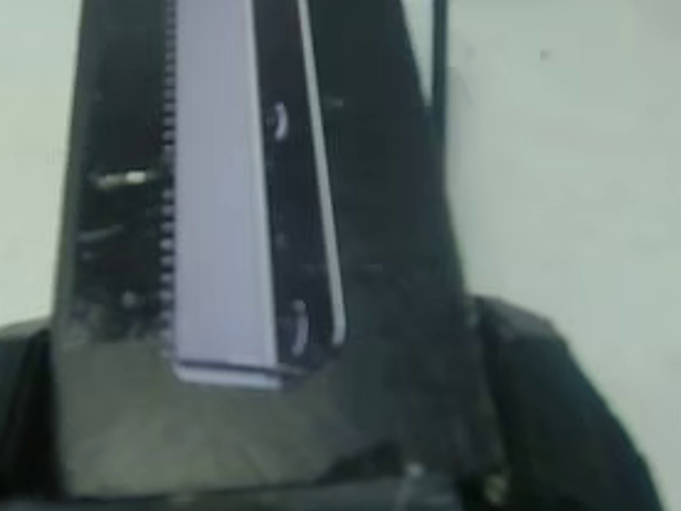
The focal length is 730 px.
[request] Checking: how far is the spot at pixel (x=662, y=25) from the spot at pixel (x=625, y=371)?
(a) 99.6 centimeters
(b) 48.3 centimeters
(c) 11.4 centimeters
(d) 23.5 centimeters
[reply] (c)
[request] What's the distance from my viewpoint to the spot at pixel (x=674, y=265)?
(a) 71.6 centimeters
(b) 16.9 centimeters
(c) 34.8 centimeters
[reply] (b)
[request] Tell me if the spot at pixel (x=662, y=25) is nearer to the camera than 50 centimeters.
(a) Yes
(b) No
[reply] (a)
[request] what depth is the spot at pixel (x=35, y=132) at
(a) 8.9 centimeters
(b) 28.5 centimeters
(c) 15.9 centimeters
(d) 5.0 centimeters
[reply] (c)
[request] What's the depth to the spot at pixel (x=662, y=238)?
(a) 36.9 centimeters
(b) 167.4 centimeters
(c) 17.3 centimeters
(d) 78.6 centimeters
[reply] (c)
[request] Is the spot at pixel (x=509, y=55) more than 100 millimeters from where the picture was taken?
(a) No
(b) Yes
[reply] (b)
